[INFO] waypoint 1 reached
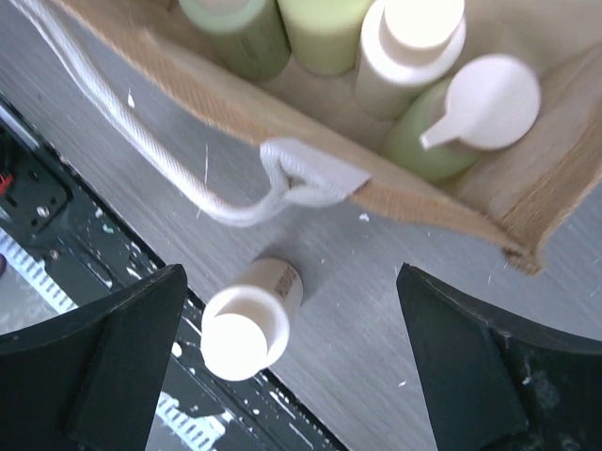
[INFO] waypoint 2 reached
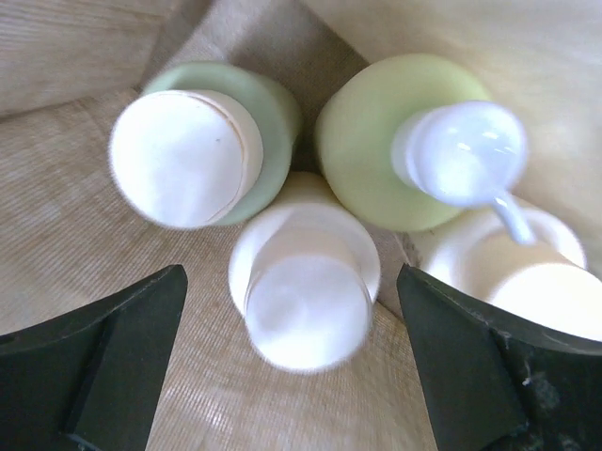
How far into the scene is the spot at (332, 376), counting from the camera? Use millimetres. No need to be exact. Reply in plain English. I'd estimate 214 mm.
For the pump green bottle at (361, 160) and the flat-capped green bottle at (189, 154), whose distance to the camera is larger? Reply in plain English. The pump green bottle is more distant.
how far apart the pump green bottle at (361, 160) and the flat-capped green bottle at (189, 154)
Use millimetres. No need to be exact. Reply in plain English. ~68 mm
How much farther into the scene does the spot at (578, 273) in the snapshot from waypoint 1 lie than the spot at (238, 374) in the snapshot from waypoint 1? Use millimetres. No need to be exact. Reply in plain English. Around 122 mm deeper.
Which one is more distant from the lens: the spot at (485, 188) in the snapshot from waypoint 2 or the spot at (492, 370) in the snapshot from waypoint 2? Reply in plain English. The spot at (485, 188) in the snapshot from waypoint 2 is further.
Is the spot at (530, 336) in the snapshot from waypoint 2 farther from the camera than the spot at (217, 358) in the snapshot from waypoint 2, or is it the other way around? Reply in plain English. The spot at (217, 358) in the snapshot from waypoint 2 is deeper.
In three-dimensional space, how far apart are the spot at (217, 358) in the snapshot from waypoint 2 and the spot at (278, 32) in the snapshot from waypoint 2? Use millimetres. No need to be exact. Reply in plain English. It comes to 202 mm.
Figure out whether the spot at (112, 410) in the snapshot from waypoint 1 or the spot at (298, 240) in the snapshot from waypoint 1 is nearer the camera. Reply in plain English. Going with the spot at (112, 410) in the snapshot from waypoint 1.
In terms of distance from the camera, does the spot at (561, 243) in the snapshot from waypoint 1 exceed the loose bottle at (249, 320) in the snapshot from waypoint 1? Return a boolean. true
